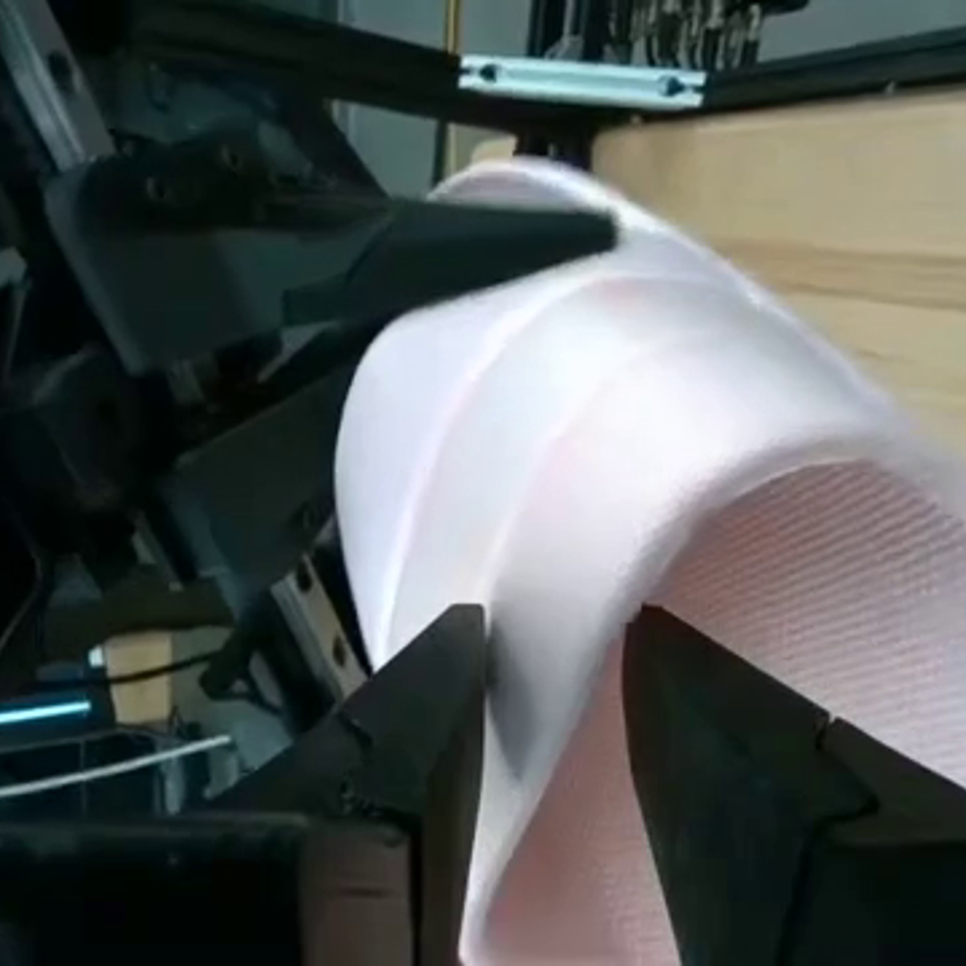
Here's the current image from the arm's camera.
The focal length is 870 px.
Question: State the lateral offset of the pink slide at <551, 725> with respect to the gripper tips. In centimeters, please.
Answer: 0.2cm left

